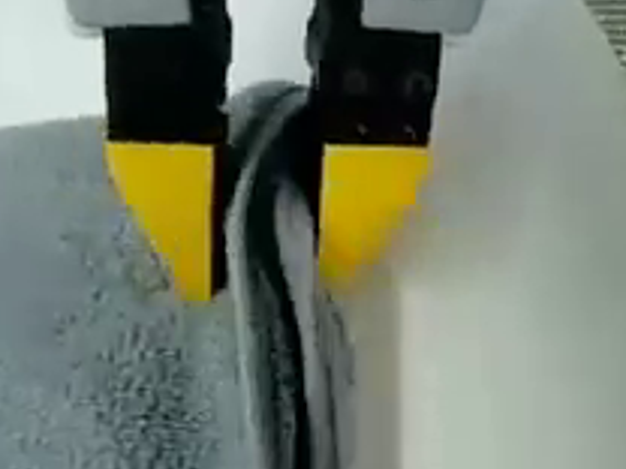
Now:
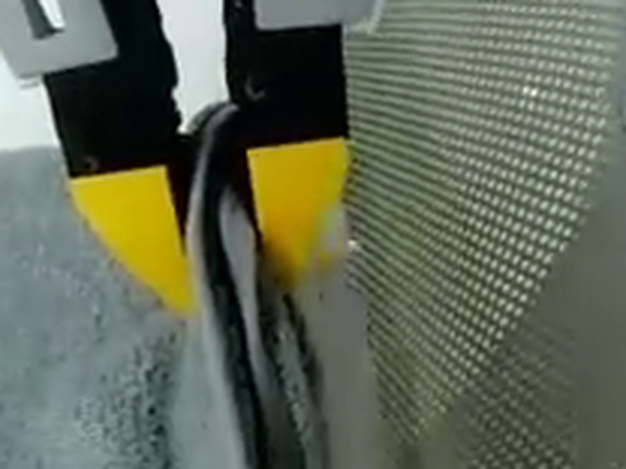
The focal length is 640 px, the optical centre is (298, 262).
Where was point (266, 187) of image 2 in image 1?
moved
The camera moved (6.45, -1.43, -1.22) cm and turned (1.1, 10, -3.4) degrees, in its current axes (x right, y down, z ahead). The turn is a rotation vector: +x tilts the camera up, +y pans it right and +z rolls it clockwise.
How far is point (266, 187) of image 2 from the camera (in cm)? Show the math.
Same point in image 1: it moved, so can't triangulate
Estimated depth ≈ 13.0 cm
